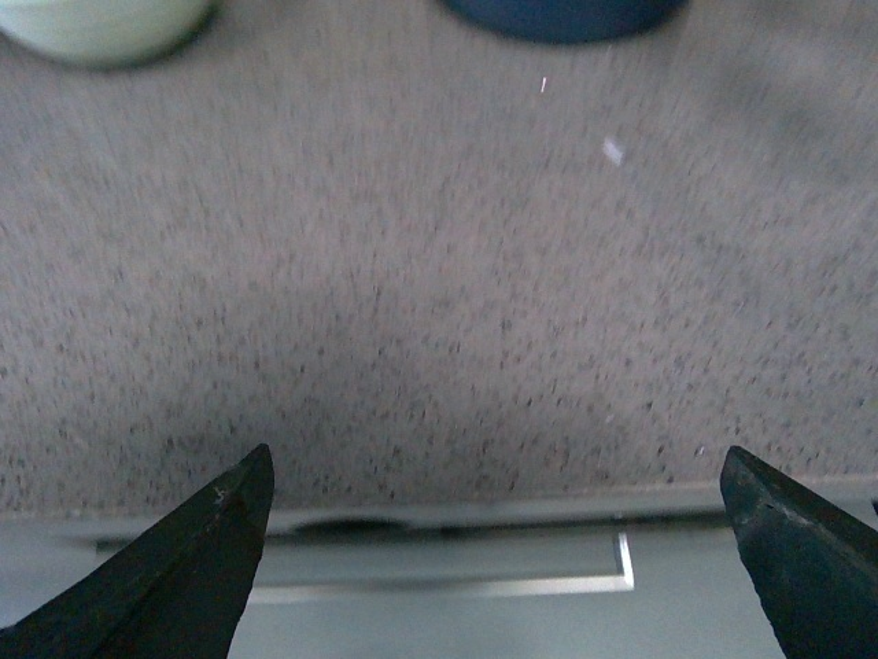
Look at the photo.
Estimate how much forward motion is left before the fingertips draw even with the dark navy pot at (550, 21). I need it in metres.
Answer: About 0.232 m, forward only.
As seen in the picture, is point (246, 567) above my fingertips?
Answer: No.
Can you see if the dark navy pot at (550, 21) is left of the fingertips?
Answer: No
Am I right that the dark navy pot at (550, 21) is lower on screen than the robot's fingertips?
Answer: No.
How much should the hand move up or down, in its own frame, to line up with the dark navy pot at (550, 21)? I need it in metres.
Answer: It's 0.070 m up.
